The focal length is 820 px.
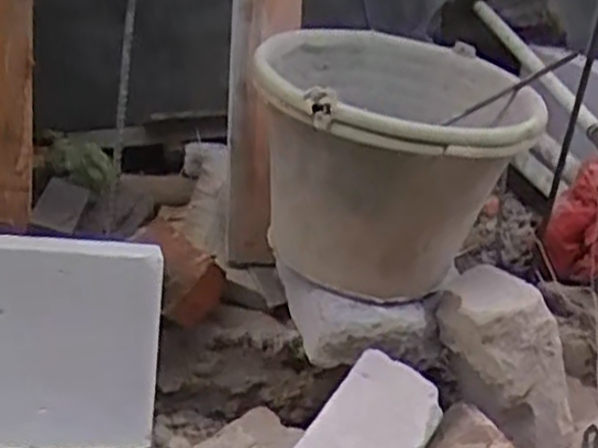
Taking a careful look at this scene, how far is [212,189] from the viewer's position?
1139mm

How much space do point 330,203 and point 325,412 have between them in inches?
8.00

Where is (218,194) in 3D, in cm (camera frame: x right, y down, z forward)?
(-11.2, -4.0, 112.7)

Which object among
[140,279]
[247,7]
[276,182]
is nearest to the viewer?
[140,279]

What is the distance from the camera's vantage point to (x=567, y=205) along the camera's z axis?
108.3cm

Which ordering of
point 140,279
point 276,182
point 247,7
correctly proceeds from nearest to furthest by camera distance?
1. point 140,279
2. point 276,182
3. point 247,7

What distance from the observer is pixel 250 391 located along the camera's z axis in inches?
36.47

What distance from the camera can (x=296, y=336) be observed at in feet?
3.05

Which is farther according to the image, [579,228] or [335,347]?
[579,228]

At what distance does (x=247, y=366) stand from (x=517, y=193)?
0.57m

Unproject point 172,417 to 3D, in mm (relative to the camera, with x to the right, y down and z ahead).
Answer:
(-139, 212, 893)

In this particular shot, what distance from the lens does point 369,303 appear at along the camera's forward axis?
84.9 centimetres

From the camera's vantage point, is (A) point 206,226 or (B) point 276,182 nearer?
(B) point 276,182

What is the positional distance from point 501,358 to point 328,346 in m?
0.17

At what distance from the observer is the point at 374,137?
729 millimetres

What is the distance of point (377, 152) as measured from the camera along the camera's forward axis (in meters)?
0.77

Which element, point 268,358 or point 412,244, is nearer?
point 412,244

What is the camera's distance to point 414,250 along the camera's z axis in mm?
815

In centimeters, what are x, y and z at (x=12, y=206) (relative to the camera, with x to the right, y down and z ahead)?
(-34.8, -2.1, 98.8)

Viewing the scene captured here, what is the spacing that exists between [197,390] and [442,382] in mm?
295

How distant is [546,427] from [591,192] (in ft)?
1.14

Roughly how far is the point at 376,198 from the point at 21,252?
13.36 inches

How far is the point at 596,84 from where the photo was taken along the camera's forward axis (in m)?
0.97
